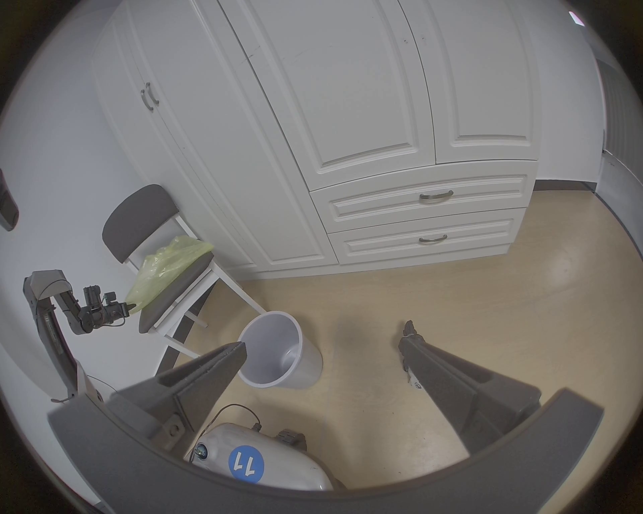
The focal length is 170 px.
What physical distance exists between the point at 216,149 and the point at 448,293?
0.994 m

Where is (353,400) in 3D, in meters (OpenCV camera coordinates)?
(0.102, 0.457, 0.456)

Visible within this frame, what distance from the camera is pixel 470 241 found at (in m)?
0.553

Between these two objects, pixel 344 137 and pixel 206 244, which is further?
pixel 206 244

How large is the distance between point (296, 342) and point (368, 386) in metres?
0.310

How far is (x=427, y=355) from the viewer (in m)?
0.069

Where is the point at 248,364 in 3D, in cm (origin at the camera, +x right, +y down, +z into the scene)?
(-22.9, 33.3, 46.7)

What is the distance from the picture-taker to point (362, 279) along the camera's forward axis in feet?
2.585

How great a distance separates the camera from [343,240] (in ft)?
2.236

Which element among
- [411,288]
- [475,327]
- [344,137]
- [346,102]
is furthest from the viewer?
[411,288]

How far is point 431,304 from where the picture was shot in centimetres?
58.4

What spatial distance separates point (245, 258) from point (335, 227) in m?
0.534

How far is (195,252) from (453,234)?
3.076 feet

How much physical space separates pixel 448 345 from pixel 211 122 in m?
1.052

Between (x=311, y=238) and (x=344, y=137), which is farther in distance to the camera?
(x=311, y=238)

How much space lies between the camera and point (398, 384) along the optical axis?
443mm

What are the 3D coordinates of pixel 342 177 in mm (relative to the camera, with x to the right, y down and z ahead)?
(64, -243, 492)

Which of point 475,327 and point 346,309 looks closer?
point 475,327

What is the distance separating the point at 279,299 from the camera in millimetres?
879

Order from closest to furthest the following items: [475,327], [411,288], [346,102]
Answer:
[346,102] < [475,327] < [411,288]

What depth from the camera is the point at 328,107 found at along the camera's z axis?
1.166 feet

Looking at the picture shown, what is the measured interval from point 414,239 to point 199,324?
121.3cm

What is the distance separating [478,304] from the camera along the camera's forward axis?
0.500 m
